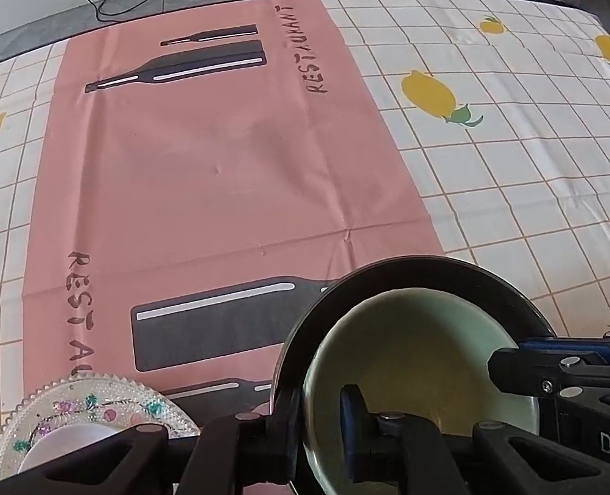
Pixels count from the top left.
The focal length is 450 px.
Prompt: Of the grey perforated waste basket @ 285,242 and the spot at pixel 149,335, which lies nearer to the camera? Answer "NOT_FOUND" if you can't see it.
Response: NOT_FOUND

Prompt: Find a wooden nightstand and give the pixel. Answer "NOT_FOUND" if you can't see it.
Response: NOT_FOUND

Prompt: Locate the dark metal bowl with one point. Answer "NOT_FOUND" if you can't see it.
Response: 422,269

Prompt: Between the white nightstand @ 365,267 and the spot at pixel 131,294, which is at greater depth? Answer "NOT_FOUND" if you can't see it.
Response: NOT_FOUND

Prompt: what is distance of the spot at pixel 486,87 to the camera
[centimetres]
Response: 40.4 cm

